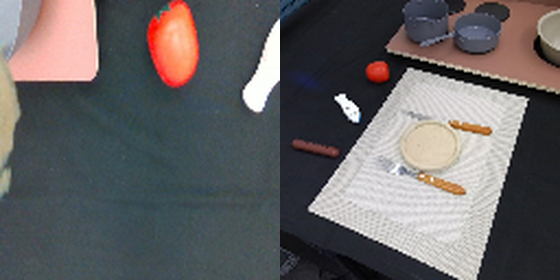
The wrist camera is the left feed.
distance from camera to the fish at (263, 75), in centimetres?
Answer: Around 33.6 centimetres.
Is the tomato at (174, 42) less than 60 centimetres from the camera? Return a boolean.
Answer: True
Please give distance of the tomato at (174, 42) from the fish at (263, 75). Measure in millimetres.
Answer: Roughly 127 millimetres.
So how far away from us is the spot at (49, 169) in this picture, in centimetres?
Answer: Its depth is about 35.5 centimetres.
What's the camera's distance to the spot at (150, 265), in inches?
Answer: The spot at (150, 265) sits about 15.9 inches away.
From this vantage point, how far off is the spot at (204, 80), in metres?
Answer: Depth: 0.343 metres.
